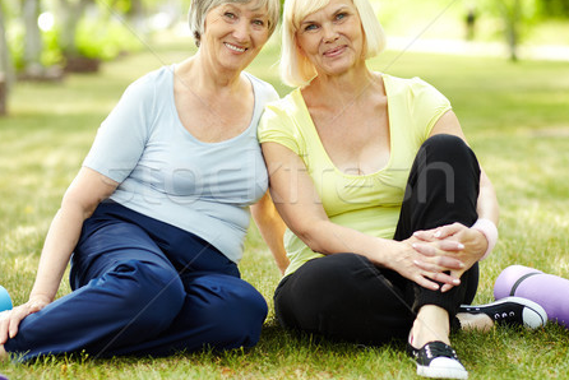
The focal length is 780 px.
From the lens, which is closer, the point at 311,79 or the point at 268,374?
the point at 268,374

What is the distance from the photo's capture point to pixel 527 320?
3047 millimetres

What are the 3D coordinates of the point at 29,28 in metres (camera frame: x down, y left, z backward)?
(-3.50, 5.52, -16.83)

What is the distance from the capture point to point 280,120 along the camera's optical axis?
10.1ft

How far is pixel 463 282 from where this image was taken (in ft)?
9.24

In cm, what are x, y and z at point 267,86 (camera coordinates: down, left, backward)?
(-45, 7, -335)

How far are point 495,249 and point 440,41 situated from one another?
37.0 metres

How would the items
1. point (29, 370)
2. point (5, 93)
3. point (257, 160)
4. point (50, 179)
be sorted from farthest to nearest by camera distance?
point (5, 93) → point (50, 179) → point (257, 160) → point (29, 370)

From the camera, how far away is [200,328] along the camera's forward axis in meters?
2.82

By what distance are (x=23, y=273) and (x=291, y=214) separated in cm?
168

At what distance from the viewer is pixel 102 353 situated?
2.74 metres

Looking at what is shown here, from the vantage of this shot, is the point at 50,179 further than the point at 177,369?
Yes

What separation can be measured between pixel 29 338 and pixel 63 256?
33 cm

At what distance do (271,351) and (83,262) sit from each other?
30.4 inches

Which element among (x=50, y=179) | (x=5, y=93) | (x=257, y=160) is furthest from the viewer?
(x=5, y=93)

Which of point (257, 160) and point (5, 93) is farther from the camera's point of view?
point (5, 93)

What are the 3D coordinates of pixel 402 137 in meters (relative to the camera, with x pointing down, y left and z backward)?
(-0.21, -0.46, -3.05)

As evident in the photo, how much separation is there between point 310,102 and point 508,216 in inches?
99.5

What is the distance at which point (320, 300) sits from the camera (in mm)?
2786

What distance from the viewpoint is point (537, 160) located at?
24.2 feet

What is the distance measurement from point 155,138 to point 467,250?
4.07ft

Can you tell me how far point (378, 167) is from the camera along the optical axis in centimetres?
302

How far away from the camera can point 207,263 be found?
3.01 m
